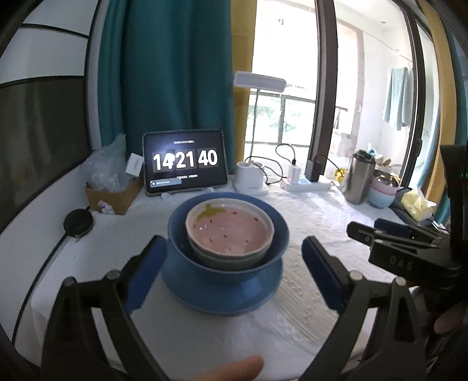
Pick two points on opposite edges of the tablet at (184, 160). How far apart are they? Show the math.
Physical span ≈ 17.9 cm
Edge pixels: (182, 130), (187, 190)
Apparent span = √((187 − 182)² + (190 − 130)²) = 60 px
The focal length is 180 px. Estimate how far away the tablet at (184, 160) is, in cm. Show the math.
Depth = focal length × physical span / apparent span = 180 × 17.9 / 60 = 53.7 cm
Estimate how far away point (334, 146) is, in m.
2.124
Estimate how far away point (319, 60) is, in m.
0.551
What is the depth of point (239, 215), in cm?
28.9
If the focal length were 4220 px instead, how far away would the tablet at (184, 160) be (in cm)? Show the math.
Depth = focal length × physical span / apparent span = 4220 × 17.9 / 60 = 1259.0 cm
